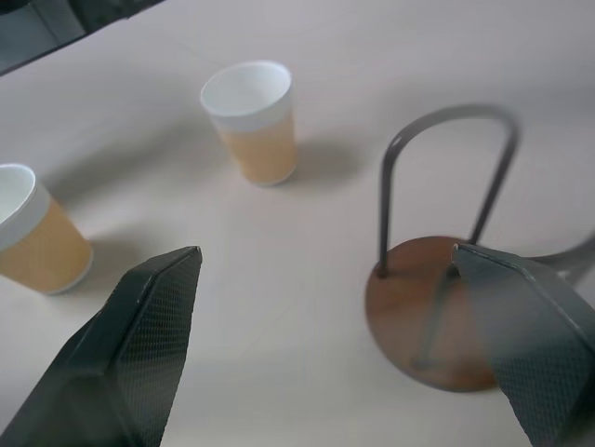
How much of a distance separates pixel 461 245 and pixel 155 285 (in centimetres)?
8.1

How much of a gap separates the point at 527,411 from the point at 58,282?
1.054ft

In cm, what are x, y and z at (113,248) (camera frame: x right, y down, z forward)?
(-15.7, 2.2, 32.0)

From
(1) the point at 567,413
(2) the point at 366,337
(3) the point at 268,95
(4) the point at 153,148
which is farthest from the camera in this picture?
(4) the point at 153,148

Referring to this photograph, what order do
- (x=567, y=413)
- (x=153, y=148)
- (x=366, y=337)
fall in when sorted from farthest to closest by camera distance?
(x=153, y=148) → (x=366, y=337) → (x=567, y=413)

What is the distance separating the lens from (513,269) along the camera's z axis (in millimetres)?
77

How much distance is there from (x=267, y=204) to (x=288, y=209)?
0.81 inches

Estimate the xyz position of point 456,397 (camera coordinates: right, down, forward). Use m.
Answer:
(0.092, 0.097, 0.204)

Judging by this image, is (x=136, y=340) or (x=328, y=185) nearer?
(x=136, y=340)

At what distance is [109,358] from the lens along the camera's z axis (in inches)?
2.26

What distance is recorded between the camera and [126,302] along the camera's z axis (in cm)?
6.8

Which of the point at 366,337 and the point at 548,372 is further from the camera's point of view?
the point at 366,337

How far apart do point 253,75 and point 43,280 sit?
234mm

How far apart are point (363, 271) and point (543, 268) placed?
0.19 metres

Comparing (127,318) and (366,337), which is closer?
(127,318)

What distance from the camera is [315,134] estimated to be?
363mm

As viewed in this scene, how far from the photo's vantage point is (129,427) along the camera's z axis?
0.201 ft

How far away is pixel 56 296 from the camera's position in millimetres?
302

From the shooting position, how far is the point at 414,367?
0.22 metres

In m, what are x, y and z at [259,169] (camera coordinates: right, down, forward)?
(-0.028, -0.046, 0.320)

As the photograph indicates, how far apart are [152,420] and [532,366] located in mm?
73

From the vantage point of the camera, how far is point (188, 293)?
0.09 meters

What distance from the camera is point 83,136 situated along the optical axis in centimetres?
43.1
